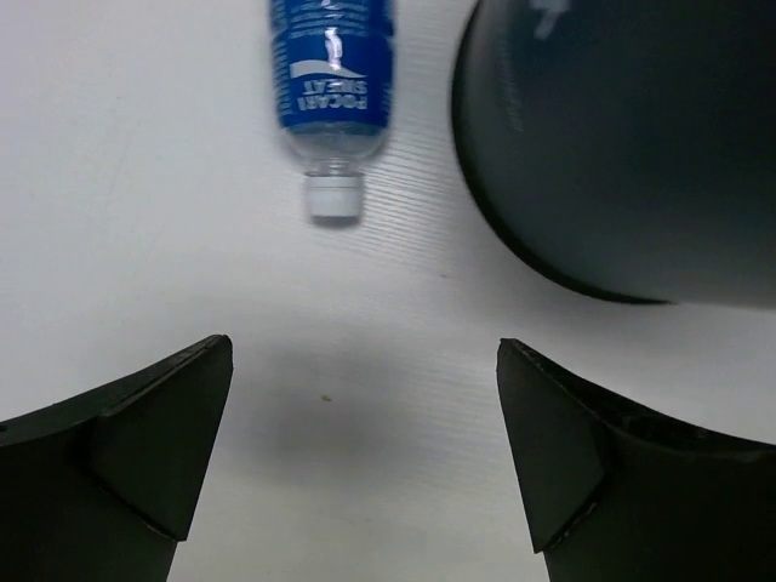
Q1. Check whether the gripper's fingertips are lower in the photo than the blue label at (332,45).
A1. yes

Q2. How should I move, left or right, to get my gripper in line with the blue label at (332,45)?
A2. left

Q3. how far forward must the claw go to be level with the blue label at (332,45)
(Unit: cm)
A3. roughly 14.3 cm

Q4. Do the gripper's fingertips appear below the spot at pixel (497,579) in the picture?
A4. no

